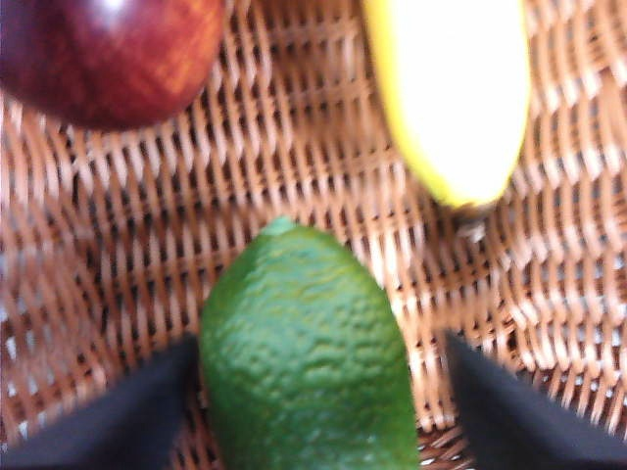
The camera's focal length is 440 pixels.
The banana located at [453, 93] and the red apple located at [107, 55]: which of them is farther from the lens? banana
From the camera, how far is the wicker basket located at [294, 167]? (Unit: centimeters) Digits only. 14.6
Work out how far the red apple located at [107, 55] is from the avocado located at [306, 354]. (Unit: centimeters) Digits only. 7.6
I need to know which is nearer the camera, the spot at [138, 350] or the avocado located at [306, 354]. avocado located at [306, 354]
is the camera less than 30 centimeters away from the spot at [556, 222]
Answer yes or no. Yes.
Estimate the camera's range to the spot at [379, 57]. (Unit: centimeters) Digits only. 12.8
